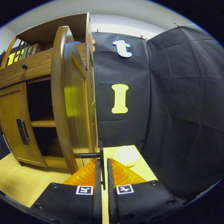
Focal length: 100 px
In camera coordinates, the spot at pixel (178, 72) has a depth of 26.7 in.
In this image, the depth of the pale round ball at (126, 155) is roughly 23.2 in.
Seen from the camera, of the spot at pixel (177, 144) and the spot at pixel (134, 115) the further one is the spot at pixel (134, 115).
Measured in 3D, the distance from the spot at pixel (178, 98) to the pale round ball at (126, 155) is 27.0 in.
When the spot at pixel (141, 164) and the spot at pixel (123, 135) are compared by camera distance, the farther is the spot at pixel (123, 135).
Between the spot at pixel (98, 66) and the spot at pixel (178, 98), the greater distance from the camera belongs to the spot at pixel (98, 66).
